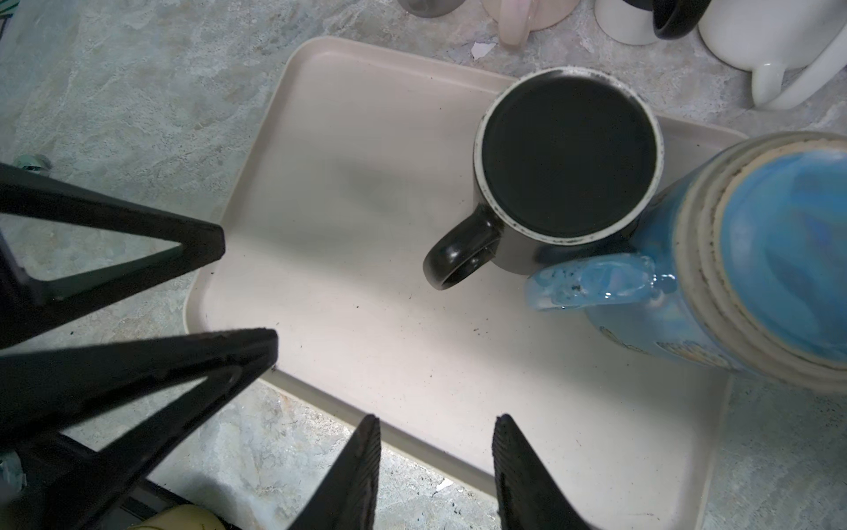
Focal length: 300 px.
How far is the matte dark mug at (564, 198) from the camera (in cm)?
12.9
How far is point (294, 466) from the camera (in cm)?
22.0
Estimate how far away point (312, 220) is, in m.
0.248
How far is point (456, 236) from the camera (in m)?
0.155
